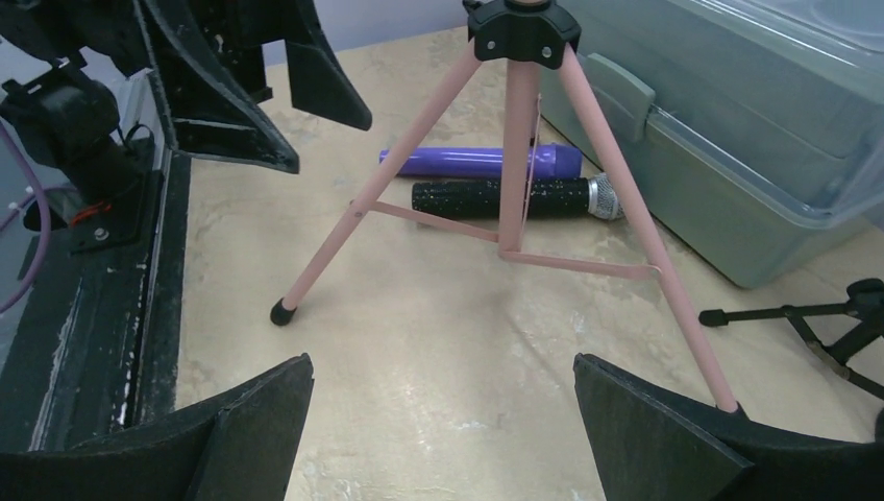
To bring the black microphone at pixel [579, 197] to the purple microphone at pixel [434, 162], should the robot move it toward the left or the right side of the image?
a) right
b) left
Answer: b) left
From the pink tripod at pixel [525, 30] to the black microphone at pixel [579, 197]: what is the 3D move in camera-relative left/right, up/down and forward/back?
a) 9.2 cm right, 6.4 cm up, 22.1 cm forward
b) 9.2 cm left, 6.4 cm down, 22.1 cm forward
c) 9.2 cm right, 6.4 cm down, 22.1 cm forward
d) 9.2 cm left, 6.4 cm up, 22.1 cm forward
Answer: c) 9.2 cm right, 6.4 cm down, 22.1 cm forward
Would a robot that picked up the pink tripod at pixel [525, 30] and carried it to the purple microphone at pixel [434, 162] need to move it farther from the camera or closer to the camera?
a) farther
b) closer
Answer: a) farther
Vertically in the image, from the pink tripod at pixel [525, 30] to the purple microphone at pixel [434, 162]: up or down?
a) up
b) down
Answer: b) down
